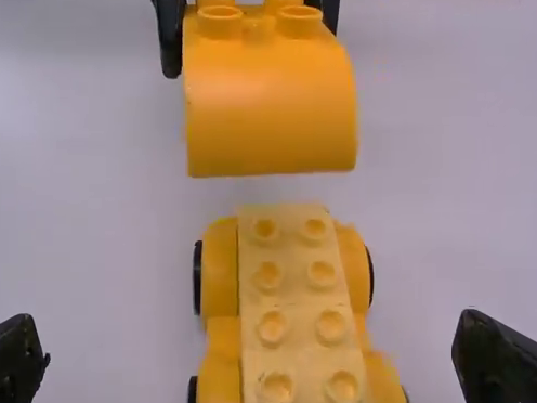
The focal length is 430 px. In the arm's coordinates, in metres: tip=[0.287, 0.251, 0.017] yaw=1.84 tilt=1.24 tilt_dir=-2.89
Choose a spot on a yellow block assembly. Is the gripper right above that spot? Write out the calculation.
Yellow block assembly: at (269, 79)
Going straight down, the gripper lands at: (244, 368)
Gap right in the picture ≈ 0.001 m
Gap up in the picture ≈ 0.024 m
Picture right, in the arm's axes = (cos(yaw), sin(yaw)) = (cos(1.84), sin(1.84)) = (-0.266, 0.964)
Picture up, in the arm's axes = (-sin(yaw), cos(yaw)) = (-0.964, -0.266)
Move = gap right × picture right + gap up × picture up = 0.001 × (-0.266, 0.964) + 0.024 × (-0.964, -0.266) = (-0.023, -0.005) m
New position = tip + move = (0.287, 0.251) + (-0.023, -0.005) = (0.264, 0.246) m
Length of the move = √((-0.023)² + (-0.005)²) = 0.024 m
Lined up (within 0.02 m)? 0.024 ≥ 0.02, so no
